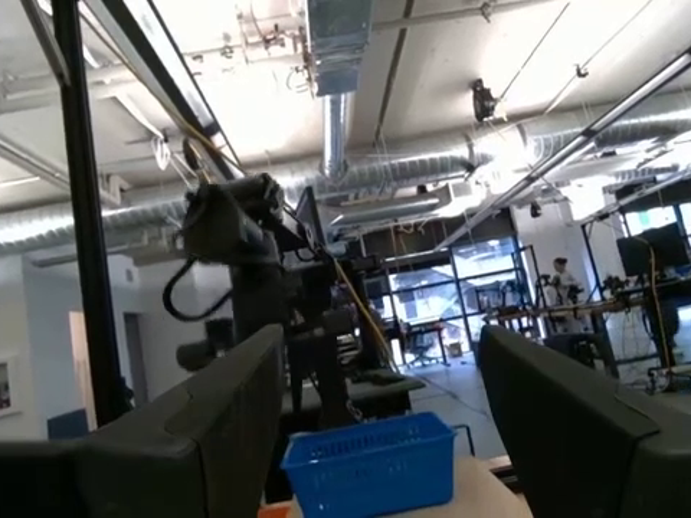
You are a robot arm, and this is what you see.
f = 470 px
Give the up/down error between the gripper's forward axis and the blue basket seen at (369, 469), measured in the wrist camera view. Down: 25.5 centimetres
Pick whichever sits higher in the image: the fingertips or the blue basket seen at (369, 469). The fingertips
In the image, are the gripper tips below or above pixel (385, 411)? Above
